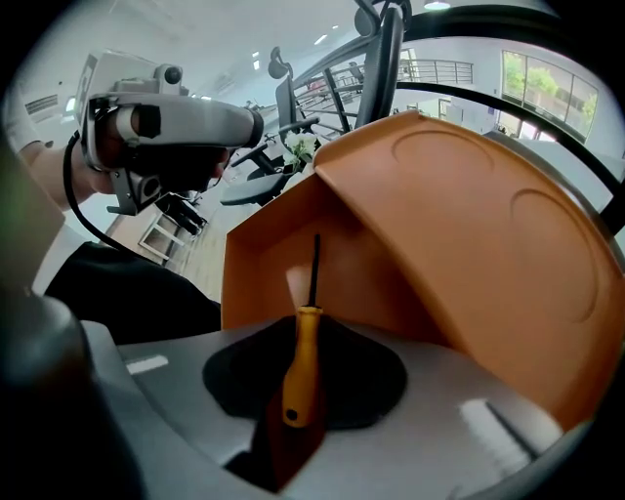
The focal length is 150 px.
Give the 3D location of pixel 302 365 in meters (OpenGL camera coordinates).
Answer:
(-0.004, -0.082, -0.085)

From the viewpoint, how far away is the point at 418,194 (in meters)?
0.08

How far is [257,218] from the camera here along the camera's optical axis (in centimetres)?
15.6

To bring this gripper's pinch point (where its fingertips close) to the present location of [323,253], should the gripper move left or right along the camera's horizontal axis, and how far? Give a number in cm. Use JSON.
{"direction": "right", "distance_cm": 2.2}

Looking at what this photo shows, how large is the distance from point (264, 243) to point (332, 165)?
0.12 meters

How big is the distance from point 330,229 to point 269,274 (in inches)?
3.32

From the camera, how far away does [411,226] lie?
70mm

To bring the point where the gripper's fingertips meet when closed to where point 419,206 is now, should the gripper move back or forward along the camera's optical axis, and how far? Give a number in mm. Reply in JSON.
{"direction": "back", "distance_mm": 32}

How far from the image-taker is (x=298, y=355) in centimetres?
9.0

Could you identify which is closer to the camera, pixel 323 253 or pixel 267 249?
pixel 323 253

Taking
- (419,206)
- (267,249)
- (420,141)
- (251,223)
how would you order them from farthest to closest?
(267,249), (251,223), (420,141), (419,206)

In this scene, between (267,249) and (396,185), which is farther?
(267,249)

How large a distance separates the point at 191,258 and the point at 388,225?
9.225 ft

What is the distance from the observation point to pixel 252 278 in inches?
6.18

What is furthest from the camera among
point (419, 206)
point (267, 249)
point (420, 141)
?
point (267, 249)

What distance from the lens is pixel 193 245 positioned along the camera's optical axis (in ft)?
7.45

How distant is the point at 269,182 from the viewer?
0.38m

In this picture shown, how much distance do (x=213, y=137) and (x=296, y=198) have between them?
98 millimetres

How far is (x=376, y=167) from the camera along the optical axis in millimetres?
103

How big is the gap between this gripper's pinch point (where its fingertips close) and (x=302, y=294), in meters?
0.03

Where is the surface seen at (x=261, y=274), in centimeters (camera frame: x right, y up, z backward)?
(-5.5, -3.4, -16.8)

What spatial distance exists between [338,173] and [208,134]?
0.10m

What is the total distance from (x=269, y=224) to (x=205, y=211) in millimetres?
3577

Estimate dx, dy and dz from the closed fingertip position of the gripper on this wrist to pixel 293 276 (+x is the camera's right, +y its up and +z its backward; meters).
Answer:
(-0.008, 0.022, -0.041)

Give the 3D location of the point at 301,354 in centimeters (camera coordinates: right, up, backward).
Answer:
(-0.5, -7.6, -9.0)

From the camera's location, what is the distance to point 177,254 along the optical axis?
243.9cm
